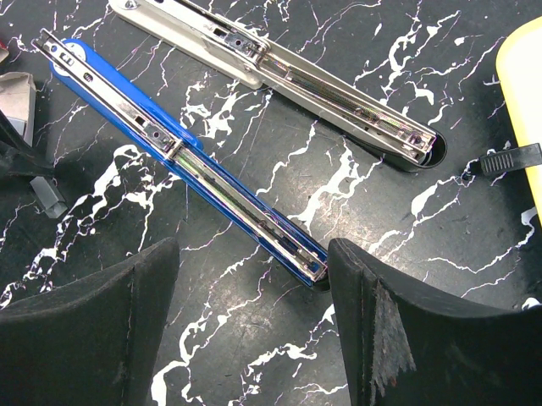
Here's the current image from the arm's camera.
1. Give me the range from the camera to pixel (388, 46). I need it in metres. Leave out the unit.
0.249
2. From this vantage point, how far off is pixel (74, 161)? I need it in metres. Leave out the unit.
0.268
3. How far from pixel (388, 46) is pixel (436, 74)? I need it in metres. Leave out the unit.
0.041
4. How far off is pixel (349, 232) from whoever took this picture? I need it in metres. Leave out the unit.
0.238
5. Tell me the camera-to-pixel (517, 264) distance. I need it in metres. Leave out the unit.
0.224
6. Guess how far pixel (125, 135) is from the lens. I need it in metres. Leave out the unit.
0.265
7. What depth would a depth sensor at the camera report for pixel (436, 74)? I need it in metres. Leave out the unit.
0.243
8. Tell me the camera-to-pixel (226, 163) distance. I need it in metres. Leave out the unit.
0.253
